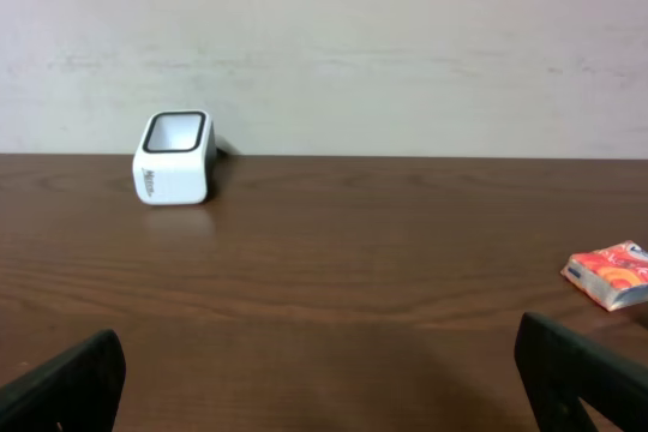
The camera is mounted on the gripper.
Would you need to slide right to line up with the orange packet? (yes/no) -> Yes.
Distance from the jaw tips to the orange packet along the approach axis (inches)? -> Close to 7.7 in.
